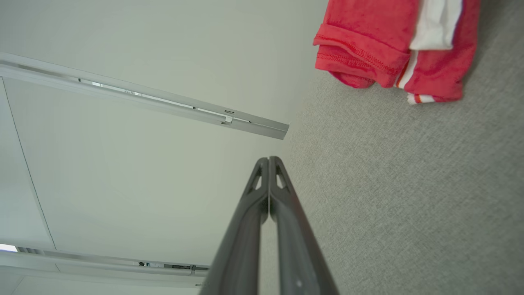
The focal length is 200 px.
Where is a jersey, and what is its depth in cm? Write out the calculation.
Pixel: (368, 40)
Edge pixels: (317, 52), (475, 52)
Span in pixels = 475 − 317 = 158 px
Actual span ≈ 14.3 cm
Depth = focal length × actual span ÷ span in pixels = 200 × 14.3 ÷ 158 = 18.1 cm
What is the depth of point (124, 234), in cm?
110.4
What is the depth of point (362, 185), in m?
0.197
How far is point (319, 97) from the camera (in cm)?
32.4
